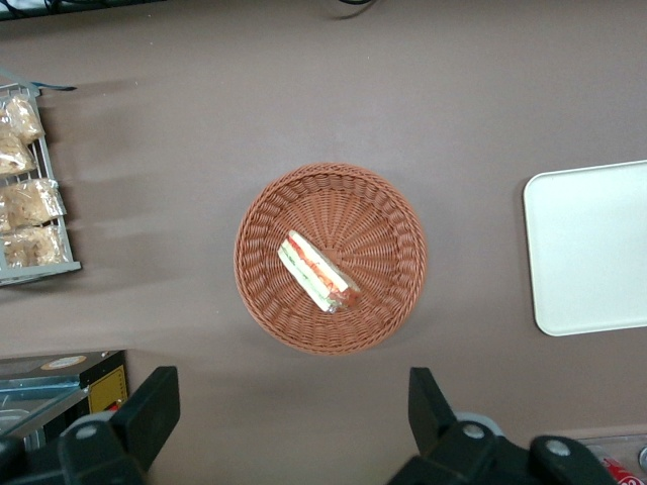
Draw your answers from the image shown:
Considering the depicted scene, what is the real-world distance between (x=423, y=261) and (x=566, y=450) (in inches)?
19.88

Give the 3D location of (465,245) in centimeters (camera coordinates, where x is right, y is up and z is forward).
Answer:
(22.8, 0.4, 64.0)

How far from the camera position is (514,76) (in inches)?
24.56

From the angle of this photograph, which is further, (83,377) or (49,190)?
(49,190)

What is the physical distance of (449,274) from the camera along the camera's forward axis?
0.643m

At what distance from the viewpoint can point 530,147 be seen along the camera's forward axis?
0.628 m

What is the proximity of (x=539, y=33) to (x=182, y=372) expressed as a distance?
31.83 inches

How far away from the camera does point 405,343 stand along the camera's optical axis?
65.2cm

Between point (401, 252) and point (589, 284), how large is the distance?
1.022 feet

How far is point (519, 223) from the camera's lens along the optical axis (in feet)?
2.081

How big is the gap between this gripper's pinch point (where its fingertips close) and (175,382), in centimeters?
4.8

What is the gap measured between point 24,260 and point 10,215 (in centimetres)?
7.4

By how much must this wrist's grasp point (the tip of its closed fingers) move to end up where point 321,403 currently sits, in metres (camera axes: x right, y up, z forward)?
(0.005, -0.212, 0.500)

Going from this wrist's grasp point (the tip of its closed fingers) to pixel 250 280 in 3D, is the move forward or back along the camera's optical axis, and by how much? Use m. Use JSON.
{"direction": "forward", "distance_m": 0.456}

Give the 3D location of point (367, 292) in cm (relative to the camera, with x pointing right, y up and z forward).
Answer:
(6.7, -7.3, 63.7)

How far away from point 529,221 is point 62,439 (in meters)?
0.667

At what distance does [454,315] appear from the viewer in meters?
0.646

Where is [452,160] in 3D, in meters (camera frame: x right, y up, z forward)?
(0.204, 0.142, 0.634)

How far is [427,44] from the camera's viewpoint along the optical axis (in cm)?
62.8

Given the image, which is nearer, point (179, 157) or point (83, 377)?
point (83, 377)

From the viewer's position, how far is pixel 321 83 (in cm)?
63.8

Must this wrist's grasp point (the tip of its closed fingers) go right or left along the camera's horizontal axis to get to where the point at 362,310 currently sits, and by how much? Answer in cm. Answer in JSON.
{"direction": "right", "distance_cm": 7.1}

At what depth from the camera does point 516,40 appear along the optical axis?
2.038 ft

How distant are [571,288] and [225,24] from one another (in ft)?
2.331

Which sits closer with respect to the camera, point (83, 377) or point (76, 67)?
point (83, 377)
